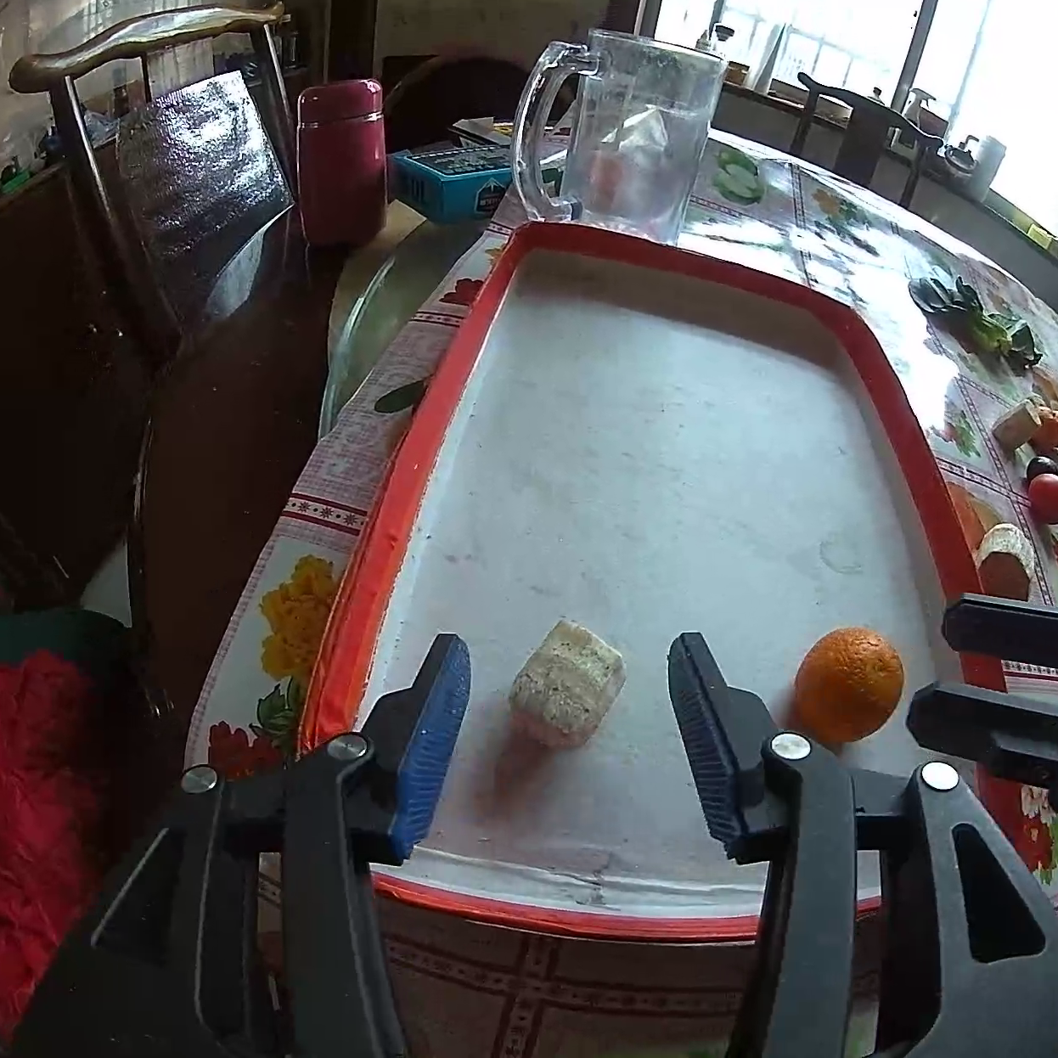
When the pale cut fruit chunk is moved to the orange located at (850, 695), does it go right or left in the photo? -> Right
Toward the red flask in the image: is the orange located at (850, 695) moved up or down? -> Up
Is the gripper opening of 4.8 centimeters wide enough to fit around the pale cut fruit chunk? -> Yes
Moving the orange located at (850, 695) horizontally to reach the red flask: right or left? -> Left
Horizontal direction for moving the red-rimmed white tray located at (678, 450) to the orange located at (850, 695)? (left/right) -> Right
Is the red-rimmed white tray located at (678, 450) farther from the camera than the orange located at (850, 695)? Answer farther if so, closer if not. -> Farther
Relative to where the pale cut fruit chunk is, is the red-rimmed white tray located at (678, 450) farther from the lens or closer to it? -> Farther
